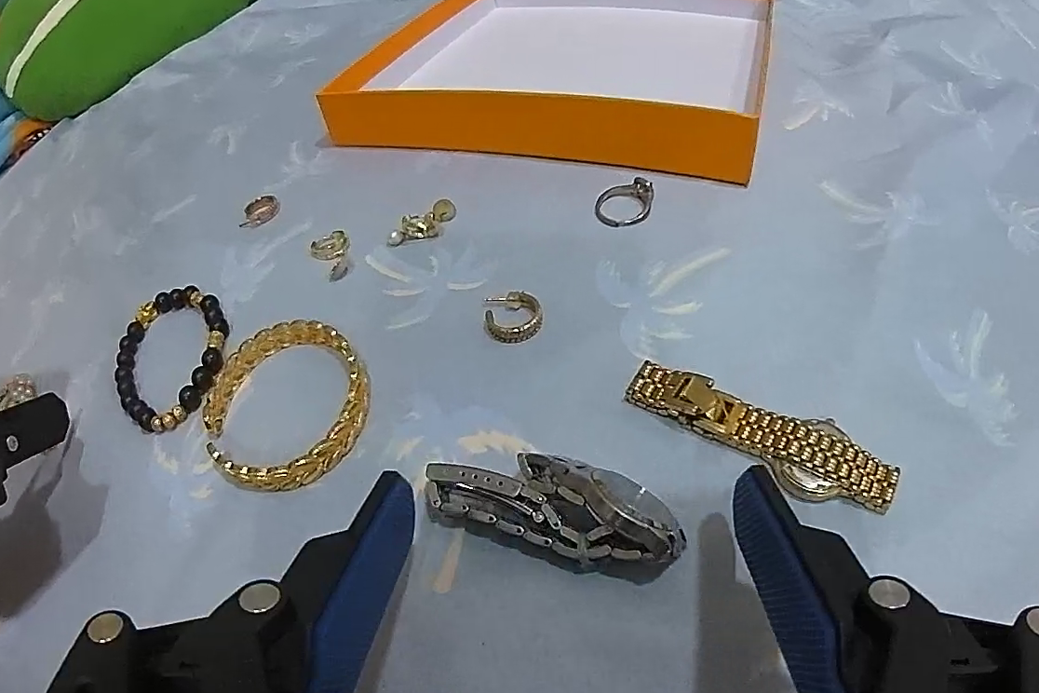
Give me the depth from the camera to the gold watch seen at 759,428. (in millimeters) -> About 143 mm
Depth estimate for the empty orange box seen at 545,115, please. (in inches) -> About 8.7 in
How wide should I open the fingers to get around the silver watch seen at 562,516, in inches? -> About 0.9 in
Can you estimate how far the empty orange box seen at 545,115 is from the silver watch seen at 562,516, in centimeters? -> About 16.0 cm
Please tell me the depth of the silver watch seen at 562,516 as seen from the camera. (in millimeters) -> About 127 mm
